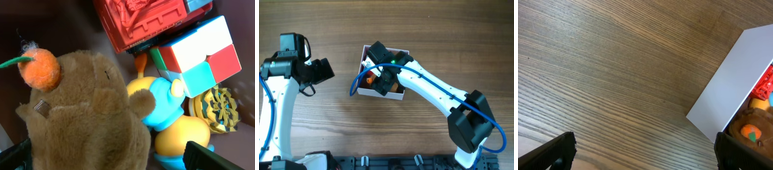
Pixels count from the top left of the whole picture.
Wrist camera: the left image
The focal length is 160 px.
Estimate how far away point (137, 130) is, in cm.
10.5
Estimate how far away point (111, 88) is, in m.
0.09
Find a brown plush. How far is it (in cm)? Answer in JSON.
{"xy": [89, 122], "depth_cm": 8.2}
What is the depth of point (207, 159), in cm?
7.3
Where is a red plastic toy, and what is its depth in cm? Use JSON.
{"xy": [140, 20], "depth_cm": 10.0}
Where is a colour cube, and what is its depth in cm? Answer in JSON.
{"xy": [200, 55], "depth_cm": 12.7}
